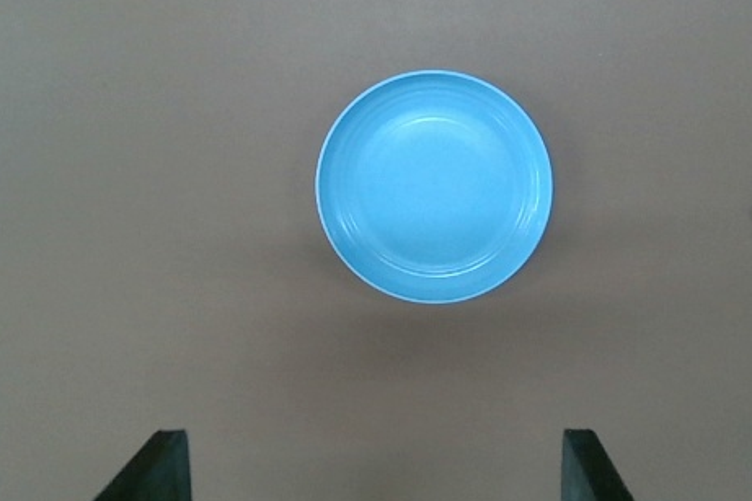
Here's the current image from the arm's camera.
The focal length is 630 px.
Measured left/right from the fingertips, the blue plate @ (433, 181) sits 2.3 centimetres right.
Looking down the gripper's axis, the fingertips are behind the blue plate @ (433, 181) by 38.6 centimetres.
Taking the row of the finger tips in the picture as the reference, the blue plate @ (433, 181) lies above it.
